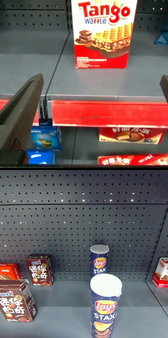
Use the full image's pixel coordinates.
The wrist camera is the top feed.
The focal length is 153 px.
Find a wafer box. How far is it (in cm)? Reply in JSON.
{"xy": [102, 32], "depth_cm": 27.1}
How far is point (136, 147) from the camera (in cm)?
64.1
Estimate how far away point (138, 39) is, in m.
0.447
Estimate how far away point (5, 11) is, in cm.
44.6
